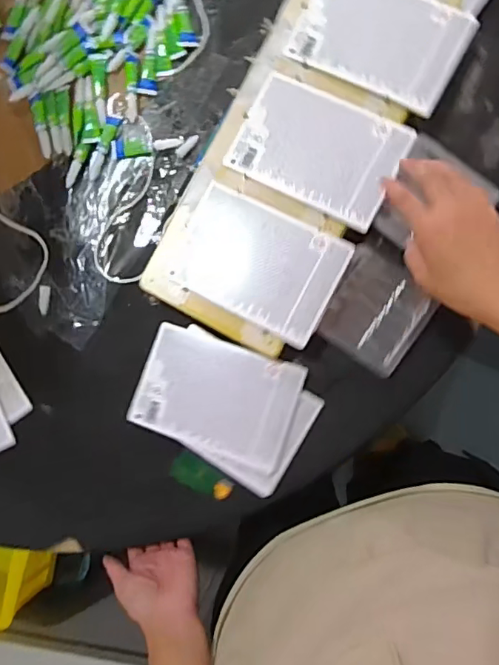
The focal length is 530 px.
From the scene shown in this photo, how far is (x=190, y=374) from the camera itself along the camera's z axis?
22.95 inches

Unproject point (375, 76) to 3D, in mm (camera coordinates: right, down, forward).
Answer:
(131, -266, 552)

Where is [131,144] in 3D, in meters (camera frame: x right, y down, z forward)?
(-0.137, -0.218, 0.609)

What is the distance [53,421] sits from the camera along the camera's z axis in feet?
1.963

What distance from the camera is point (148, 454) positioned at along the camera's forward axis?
61.8 centimetres

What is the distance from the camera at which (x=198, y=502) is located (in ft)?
2.074

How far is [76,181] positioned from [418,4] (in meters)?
0.416

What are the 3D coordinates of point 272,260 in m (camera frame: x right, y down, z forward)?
(0.024, -0.074, 0.545)

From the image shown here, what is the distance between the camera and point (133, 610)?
1.725 feet

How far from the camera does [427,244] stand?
17.27 inches

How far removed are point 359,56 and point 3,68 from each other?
1.357ft

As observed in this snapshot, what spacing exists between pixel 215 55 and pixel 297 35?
10.1 centimetres

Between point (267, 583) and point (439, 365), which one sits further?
point (439, 365)

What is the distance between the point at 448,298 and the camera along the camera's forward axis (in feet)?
1.443

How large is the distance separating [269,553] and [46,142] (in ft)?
1.692

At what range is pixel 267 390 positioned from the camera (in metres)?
0.567

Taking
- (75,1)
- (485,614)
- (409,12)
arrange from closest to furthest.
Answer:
(485,614), (409,12), (75,1)

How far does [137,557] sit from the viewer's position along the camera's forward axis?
0.600 meters

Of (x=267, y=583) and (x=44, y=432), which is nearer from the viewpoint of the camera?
(x=267, y=583)

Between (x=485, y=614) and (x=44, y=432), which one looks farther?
(x=44, y=432)

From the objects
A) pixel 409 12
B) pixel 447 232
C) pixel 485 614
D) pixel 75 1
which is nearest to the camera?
pixel 485 614

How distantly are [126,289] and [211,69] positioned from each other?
0.888 ft

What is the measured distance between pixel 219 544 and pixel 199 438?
153 mm
